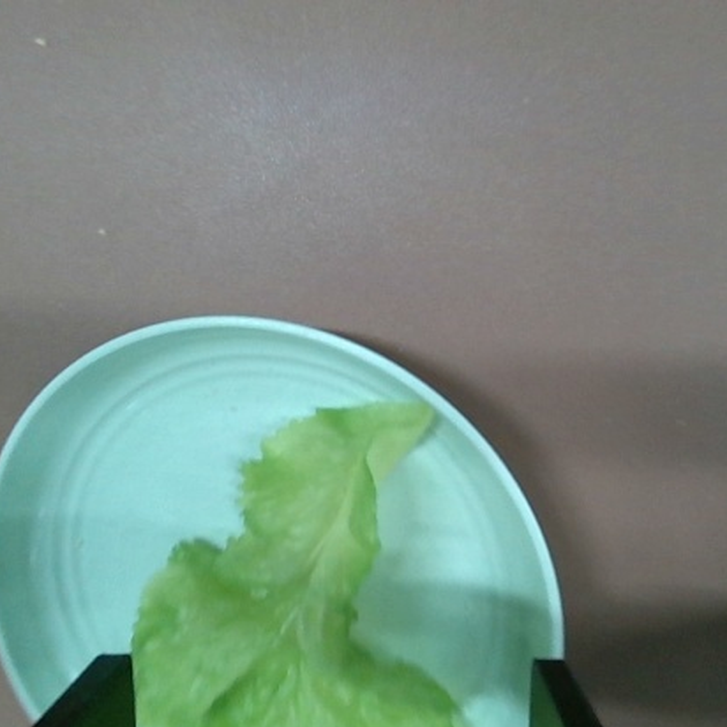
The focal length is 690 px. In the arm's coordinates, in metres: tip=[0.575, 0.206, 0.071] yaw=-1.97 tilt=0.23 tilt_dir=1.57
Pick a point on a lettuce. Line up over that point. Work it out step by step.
Lettuce: at (309, 669)
Spot straight below the gripper: (391, 564)
Offset right in the image ≈ -0.028 m
Offset up in the image ≈ -0.038 m
Image right, in the arm's axes = (cos(yaw), sin(yaw)) = (cos(-1.97), sin(-1.97)) = (-0.389, -0.921)
Image up, in the arm's axes = (-sin(yaw), cos(yaw)) = (0.921, -0.389)
Move = offset right · image right + offset up · image up = -0.028 · (-0.389, -0.921) + (-0.038) · (0.921, -0.389) = (-0.024, 0.041) m
Target = tip + move = (0.575, 0.206) + (-0.024, 0.041) = (0.551, 0.247) m
Length of the move = √((-0.024)² + 0.041²) = 0.048 m
Lined up already (within 0.02 m)? 0.048 ≥ 0.02, so no
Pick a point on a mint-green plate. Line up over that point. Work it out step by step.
Mint-green plate: at (99, 477)
Spot straight below the gripper: (391, 564)
Offset right in the image ≈ -0.105 m
Offset up in the image ≈ 0.025 m
Image right, in the arm's axes = (cos(yaw), sin(yaw)) = (cos(-1.97), sin(-1.97)) = (-0.389, -0.921)
Image up, in the arm's axes = (-sin(yaw), cos(yaw)) = (0.921, -0.389)
Move = offset right · image right + offset up · image up = -0.105 · (-0.389, -0.921) + 0.025 · (0.921, -0.389) = (0.064, 0.087) m
Target = tip + move = (0.575, 0.206) + (0.064, 0.087) = (0.639, 0.293) m
Length of the move = √(0.064² + 0.087²) = 0.108 m
Lined up already (within 0.02 m)? 0.108 ≥ 0.02, so no
